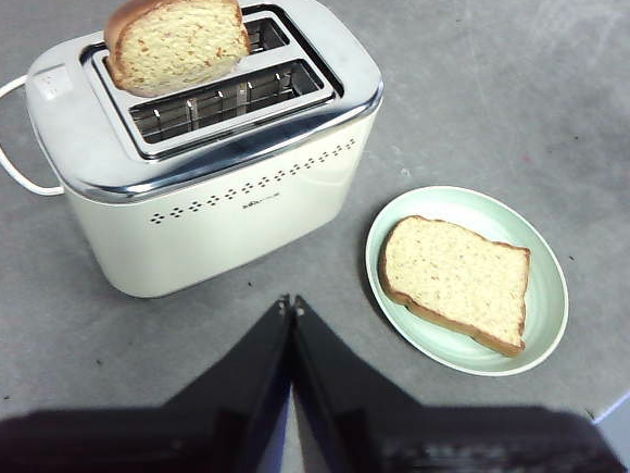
Q1. Is there more horizontal room between the toaster and the right edge of the photo than between it and the left edge?
(A) yes (B) no
A1. (A)

Q2. After a quarter turn to the right, which edge would the toaster be closer to, the bottom or top?
(A) top (B) bottom
A2. (A)

Q3. Is the right half of the image free of the mint-green plate at pixel <464, 207>?
(A) no (B) yes
A3. (A)

